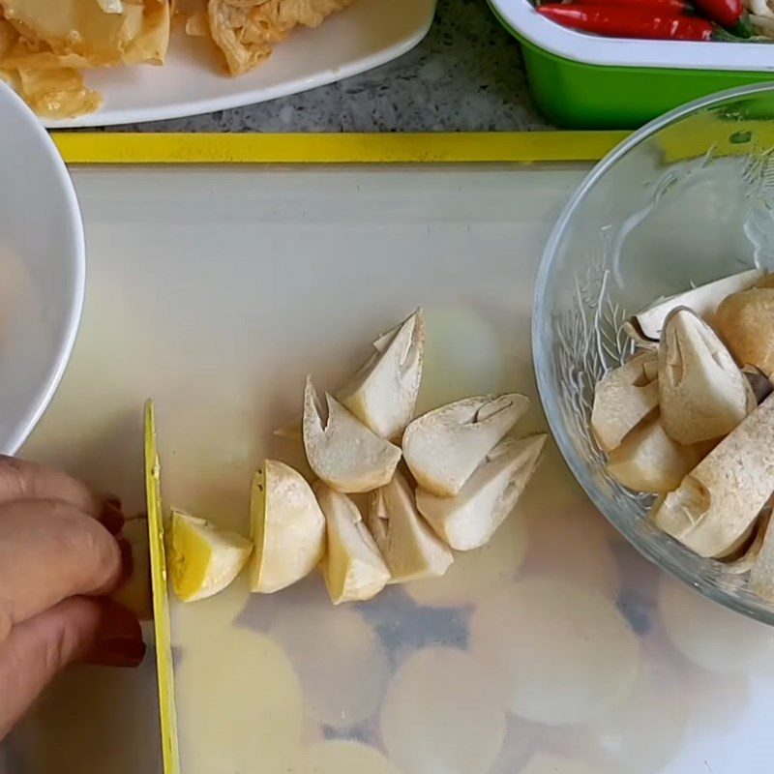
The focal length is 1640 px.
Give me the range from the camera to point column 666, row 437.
17.2 inches
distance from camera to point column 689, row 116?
19.0 inches
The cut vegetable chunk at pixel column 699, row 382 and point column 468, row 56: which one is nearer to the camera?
the cut vegetable chunk at pixel column 699, row 382
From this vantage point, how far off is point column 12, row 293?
18.4 inches
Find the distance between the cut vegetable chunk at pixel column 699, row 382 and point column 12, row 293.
7.6 inches
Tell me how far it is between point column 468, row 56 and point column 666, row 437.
6.3 inches
